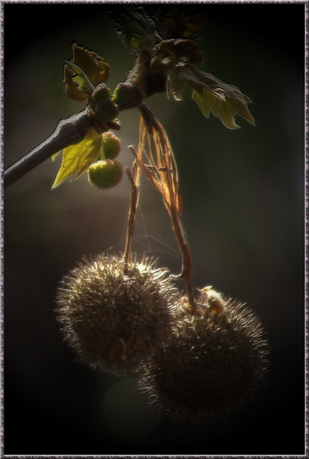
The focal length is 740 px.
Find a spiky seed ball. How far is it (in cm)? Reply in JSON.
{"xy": [208, 361], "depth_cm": 16.4}
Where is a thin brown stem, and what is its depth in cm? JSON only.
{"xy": [169, 192], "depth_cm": 17.5}
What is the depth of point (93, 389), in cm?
23.1
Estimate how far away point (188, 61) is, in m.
0.170
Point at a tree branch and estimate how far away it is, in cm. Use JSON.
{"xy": [51, 145], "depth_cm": 15.6}
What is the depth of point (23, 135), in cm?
21.3
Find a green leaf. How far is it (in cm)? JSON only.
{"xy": [210, 94], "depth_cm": 17.4}
